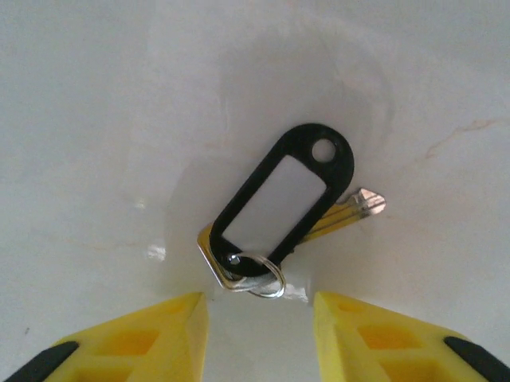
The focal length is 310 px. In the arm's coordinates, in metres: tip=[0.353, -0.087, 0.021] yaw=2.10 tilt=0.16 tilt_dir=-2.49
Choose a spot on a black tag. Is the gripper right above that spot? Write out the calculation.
Black tag: pixel (274, 200)
Spot straight below the gripper: (260, 297)
Gap right in the image ≈ 0.004 m
Gap up in the image ≈ 0.033 m
Image right, in the arm's axes = (cos(yaw), sin(yaw)) = (cos(2.10), sin(2.10)) = (-0.505, 0.863)
Image up, in the arm's axes = (-sin(yaw), cos(yaw)) = (-0.863, -0.505)
Move = gap right × image right + gap up × image up = 0.004 × (-0.505, 0.863) + 0.033 × (-0.863, -0.505) = (-0.030, -0.013) m
New position = tip + move = (0.353, -0.087) + (-0.030, -0.013) = (0.323, -0.100) m
Length of the move = √((-0.030)² + (-0.013)²) = 0.033 m
Lined up (within 0.02 m)? 0.033 ≥ 0.02, so no
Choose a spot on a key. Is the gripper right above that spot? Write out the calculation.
Key: pixel (359, 208)
Spot straight below the gripper: (260, 297)
Gap right in the image ≈ 0.028 m
Gap up in the image ≈ 0.030 m
Image right, in the arm's axes = (cos(yaw), sin(yaw)) = (cos(2.10), sin(2.10)) = (-0.505, 0.863)
Image up, in the arm's axes = (-sin(yaw), cos(yaw)) = (-0.863, -0.505)
Move = gap right × image right + gap up × image up = 0.028 × (-0.505, 0.863) + 0.030 × (-0.863, -0.505) = (-0.040, 0.009) m
New position = tip + move = (0.353, -0.087) + (-0.040, 0.009) = (0.313, -0.078) m
Length of the move = √((-0.040)² + 0.009²) = 0.041 m
Lined up (within 0.02 m)? 0.041 ≥ 0.02, so no
